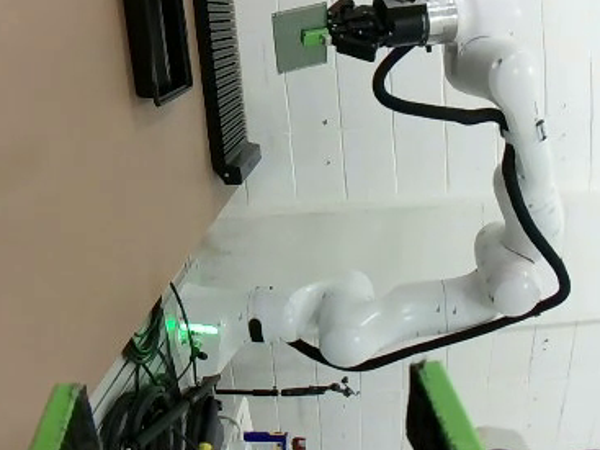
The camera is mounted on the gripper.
- Camera-wise, the spot at (259, 0) or the spot at (342, 303), which is closer?
= spot at (342, 303)
- Need to know if the spot at (53, 17) is further from the camera than the spot at (540, 319).
= No.
- Estimate depth: the spot at (473, 167). Report lengths in feet. Round it.
= 7
- How much distance separates the camera from the spot at (342, 218)? Report lengths in feet. Round it.
= 7
- Compute the depth of the spot at (264, 238) in camera coordinates. Report lengths in feet. Round it.
= 7
- Give me the direct distance from the spot at (342, 218) to the spot at (540, 319). Report lengths in feet. Round it.
= 3
